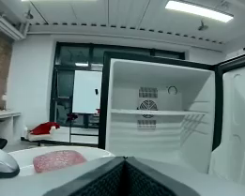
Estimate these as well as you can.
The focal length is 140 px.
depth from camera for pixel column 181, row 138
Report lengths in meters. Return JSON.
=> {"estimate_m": 0.648}
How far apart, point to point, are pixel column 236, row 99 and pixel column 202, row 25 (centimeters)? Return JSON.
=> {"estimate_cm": 268.2}
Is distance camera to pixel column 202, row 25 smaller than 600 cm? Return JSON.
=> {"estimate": true}
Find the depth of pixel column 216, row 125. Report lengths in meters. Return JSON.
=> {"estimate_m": 0.431}
